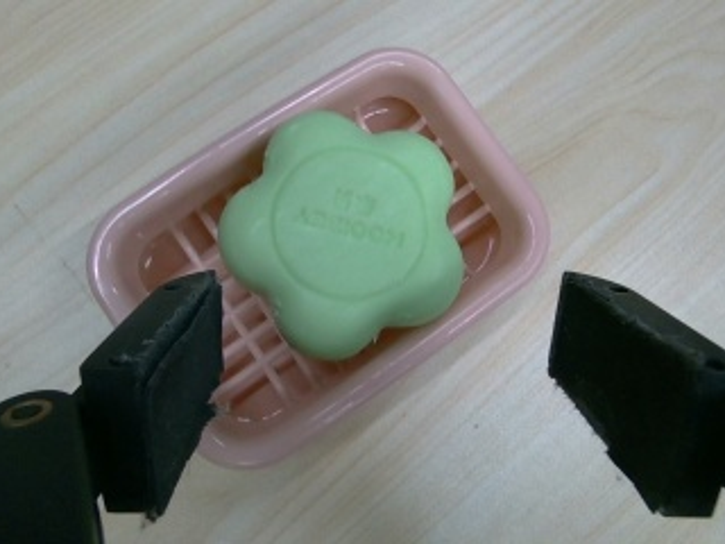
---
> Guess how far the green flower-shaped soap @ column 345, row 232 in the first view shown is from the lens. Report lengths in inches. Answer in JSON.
{"result_in": 4.8}
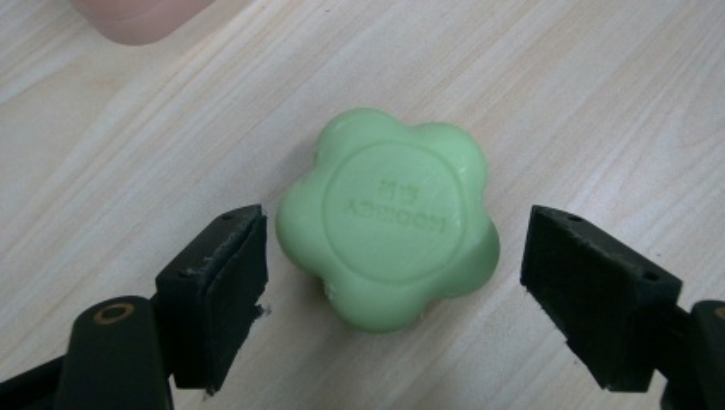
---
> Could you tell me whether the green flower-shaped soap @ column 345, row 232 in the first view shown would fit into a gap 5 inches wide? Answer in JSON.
{"result": true}
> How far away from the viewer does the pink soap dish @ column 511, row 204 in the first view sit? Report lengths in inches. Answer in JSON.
{"result_in": 5.9}
